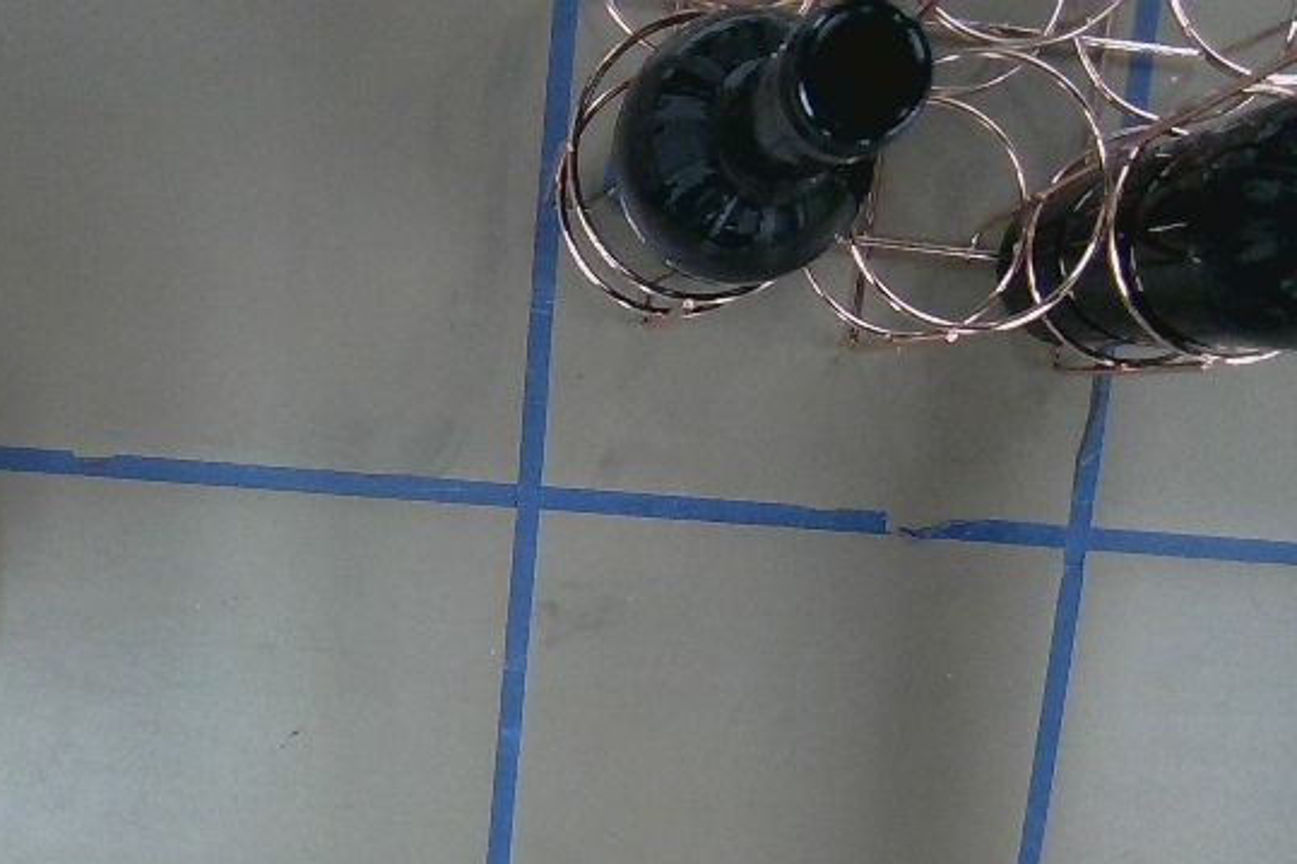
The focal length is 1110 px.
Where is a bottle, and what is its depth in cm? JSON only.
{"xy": [754, 121], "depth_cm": 23.8}
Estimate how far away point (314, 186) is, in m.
0.447
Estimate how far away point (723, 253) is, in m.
0.297
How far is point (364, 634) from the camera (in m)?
0.474
